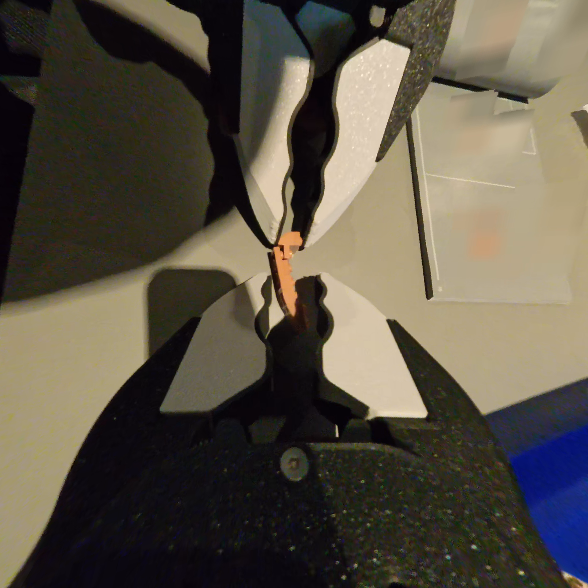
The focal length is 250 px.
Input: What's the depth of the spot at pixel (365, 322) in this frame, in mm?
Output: 93 mm
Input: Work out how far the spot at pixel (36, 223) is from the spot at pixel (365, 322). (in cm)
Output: 17.1 cm
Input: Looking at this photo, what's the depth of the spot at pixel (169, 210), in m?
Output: 0.144 m
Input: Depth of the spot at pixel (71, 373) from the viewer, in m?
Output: 0.119 m
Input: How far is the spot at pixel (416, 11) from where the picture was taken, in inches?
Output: 3.6 in
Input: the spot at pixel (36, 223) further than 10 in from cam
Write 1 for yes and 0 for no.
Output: 0
